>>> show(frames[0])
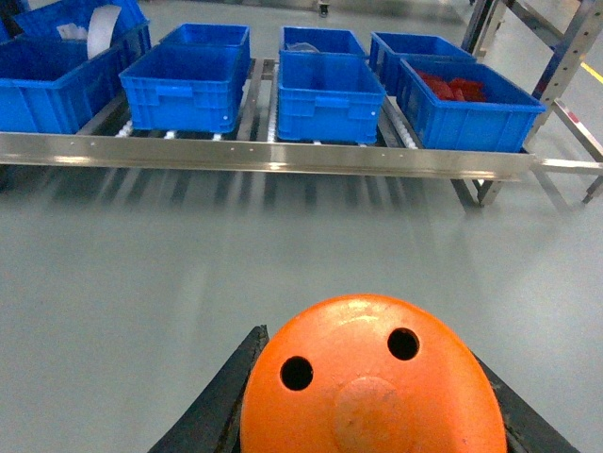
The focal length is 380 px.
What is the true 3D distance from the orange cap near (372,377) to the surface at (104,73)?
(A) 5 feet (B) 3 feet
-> A
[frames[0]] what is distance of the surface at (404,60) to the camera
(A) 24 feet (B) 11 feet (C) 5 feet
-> C
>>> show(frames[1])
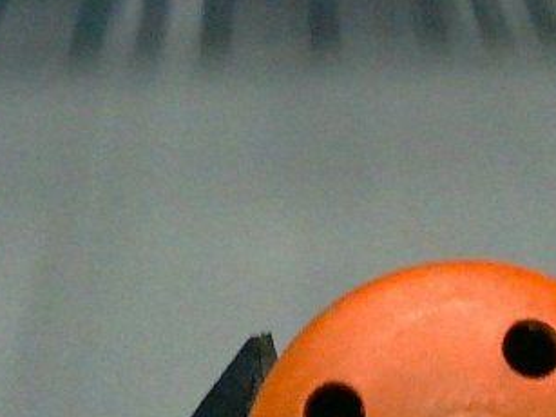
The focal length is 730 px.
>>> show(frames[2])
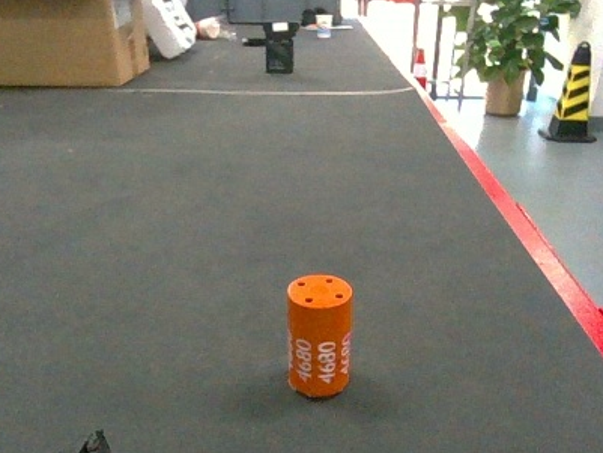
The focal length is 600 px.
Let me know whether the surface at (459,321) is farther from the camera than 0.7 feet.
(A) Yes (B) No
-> A
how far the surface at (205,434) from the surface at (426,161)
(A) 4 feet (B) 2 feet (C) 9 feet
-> B
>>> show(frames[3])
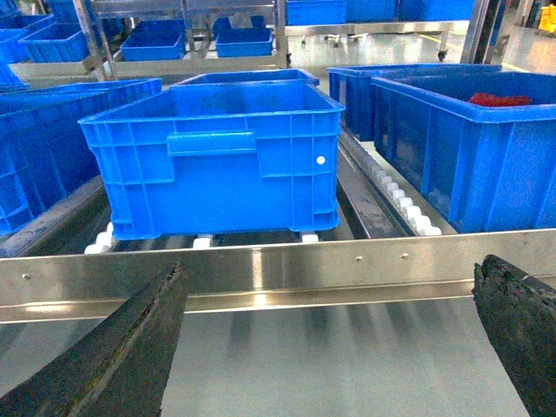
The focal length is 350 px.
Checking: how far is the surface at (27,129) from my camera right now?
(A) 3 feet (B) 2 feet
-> B
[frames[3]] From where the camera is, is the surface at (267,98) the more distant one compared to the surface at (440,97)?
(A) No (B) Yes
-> B
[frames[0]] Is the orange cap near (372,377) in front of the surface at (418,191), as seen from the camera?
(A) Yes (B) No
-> A
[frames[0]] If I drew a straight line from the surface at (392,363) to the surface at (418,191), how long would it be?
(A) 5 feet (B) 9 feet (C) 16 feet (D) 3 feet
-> A
